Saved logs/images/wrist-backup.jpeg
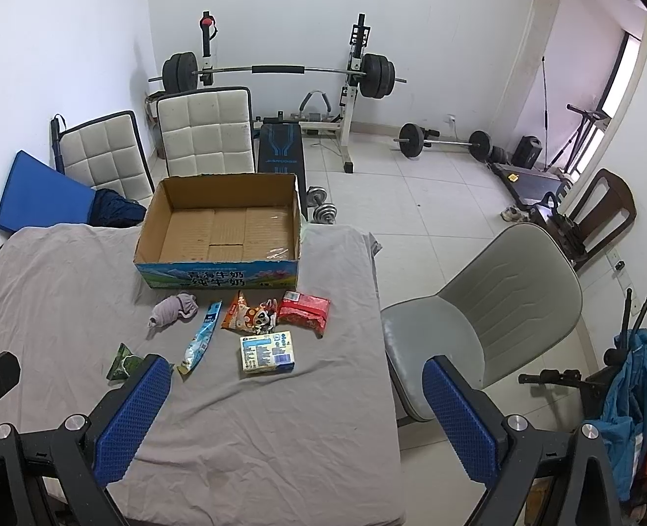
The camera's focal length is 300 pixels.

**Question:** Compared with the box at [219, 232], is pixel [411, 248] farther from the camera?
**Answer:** yes

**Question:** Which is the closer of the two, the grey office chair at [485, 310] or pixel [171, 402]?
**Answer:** Pixel [171, 402] is closer.

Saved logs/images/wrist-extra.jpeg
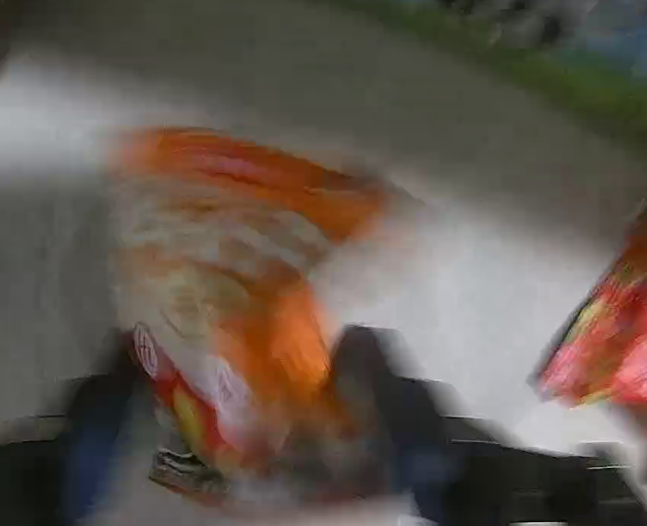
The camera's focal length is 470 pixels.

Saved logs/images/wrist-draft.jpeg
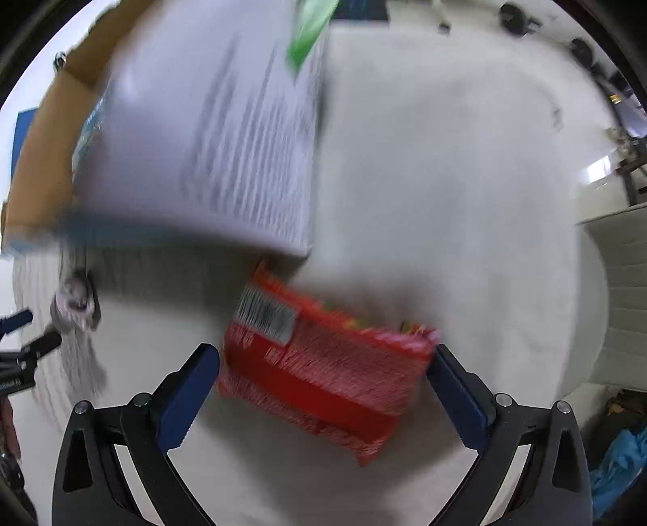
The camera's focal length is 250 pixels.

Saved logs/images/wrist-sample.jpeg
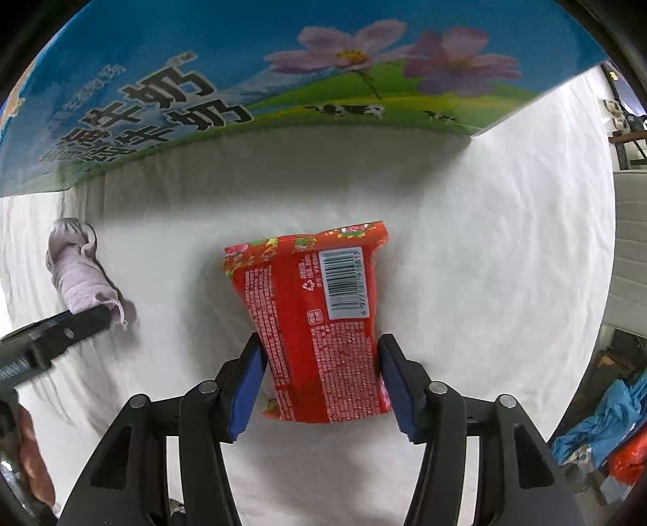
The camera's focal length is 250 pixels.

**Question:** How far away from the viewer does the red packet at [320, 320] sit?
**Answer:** That's 9.5 cm.

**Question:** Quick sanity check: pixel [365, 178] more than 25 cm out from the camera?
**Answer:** no

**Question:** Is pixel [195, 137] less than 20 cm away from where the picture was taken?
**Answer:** yes

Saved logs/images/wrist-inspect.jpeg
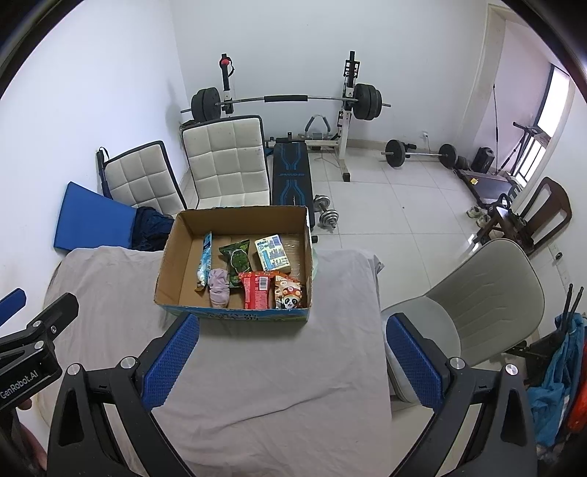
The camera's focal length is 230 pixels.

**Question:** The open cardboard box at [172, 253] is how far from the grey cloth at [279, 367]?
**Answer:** Roughly 35.9 cm.

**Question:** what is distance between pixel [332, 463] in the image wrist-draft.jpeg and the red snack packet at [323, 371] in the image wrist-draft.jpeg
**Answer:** Approximately 7.6 cm.

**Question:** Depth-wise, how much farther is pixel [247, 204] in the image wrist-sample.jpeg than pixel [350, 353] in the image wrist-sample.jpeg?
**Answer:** Depth difference is 2.5 cm.

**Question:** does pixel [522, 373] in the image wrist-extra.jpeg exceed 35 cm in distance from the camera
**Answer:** no

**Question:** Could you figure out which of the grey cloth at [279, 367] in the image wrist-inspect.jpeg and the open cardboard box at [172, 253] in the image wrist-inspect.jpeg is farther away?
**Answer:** The open cardboard box lies farther out.

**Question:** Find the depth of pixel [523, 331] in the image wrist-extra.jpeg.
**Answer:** Roughly 14.6 cm.

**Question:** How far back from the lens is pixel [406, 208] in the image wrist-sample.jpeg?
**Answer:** Looks like 11.3 cm.

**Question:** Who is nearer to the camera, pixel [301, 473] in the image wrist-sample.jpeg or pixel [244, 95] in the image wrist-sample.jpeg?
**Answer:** Pixel [244, 95] in the image wrist-sample.jpeg is the nearer one.

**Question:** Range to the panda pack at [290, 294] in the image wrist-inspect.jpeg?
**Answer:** Roughly 47.3 cm from the viewpoint.

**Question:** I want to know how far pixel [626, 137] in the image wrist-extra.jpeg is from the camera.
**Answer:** That's 14.3 cm.

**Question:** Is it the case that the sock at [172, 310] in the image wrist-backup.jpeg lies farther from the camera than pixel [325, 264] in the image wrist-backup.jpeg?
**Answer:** no

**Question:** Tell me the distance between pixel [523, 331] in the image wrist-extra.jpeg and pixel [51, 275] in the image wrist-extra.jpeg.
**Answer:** About 14.9 cm apart.

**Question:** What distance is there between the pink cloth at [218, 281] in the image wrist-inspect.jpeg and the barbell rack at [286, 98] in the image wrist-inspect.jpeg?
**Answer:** About 153.6 cm, straight-line.

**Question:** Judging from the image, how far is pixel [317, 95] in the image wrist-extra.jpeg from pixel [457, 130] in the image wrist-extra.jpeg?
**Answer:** Somewhere around 4.3 cm.

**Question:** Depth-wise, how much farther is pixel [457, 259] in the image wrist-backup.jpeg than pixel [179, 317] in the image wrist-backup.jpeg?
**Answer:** Pixel [457, 259] in the image wrist-backup.jpeg sits 113.9 cm further back.

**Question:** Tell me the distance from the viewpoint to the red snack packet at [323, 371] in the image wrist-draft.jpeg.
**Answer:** The camera is 9.7 cm from the red snack packet at [323, 371] in the image wrist-draft.jpeg.

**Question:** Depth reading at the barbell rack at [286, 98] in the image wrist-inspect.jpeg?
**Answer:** It's about 143.2 cm away.

